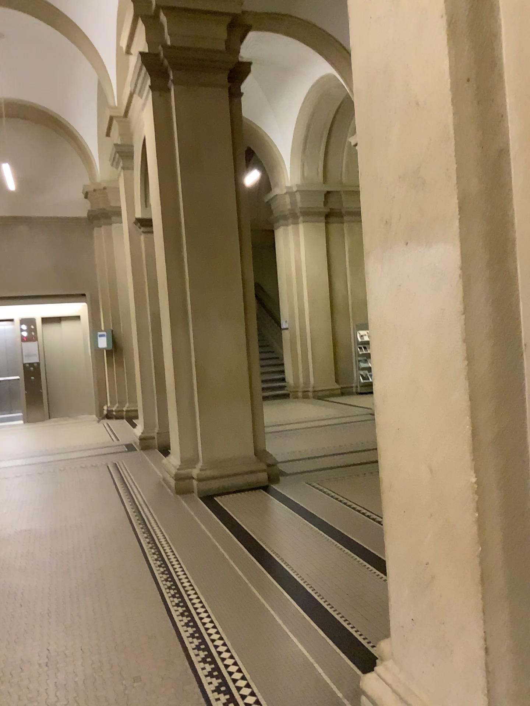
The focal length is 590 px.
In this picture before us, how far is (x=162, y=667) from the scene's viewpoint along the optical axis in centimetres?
266

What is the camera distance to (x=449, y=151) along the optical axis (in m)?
1.60

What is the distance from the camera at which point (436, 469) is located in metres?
1.77

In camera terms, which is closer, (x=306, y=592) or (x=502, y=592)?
(x=502, y=592)

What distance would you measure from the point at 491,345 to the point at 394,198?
57cm

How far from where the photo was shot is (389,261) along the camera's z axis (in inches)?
76.1

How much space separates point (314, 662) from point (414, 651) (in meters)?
0.81

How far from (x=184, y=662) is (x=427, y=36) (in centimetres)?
268

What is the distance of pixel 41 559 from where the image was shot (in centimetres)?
405

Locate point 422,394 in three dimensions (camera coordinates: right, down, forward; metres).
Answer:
(0.49, 0.15, 1.82)

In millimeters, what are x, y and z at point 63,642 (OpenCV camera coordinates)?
(-998, 1482, 2924)

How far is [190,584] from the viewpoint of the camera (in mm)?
3510

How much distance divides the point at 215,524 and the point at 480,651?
124 inches

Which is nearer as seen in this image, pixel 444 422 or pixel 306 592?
pixel 444 422

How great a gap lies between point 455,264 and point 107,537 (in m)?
3.67

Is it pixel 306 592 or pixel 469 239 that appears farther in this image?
pixel 306 592

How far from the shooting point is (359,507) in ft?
15.5

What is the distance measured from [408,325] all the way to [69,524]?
3.87 meters

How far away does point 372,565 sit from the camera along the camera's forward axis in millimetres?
3635

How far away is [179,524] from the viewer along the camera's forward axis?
4.64 metres

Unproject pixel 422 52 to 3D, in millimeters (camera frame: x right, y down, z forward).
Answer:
(454, -840, 1682)
